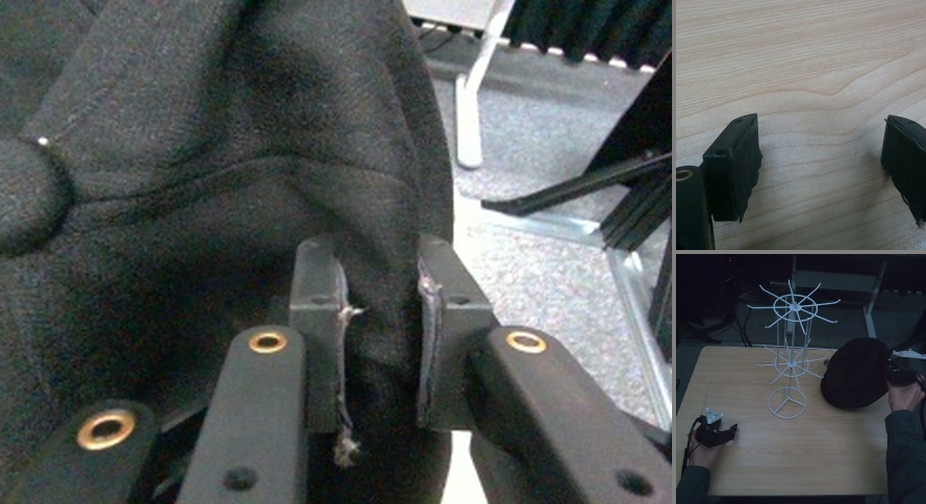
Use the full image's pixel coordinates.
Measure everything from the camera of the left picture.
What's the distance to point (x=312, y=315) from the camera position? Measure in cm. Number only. 7.7
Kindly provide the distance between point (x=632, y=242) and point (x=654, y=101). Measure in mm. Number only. 373
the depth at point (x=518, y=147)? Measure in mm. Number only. 1495
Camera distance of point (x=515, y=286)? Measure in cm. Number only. 112.7
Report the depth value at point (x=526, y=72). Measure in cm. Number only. 183.0
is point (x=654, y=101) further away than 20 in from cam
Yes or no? Yes.
